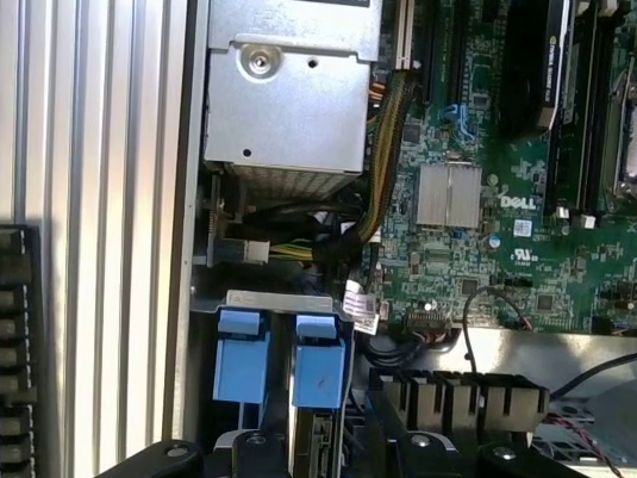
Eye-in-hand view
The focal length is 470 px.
> From the camera, how far is pixel (236, 200) in inches? Round it. Leave out the unit.
9
> I wonder if pixel (632, 198) is further away from the camera than pixel (442, 473).
yes
> Is pixel (120, 131) farther from the camera than pixel (294, 299)?
yes
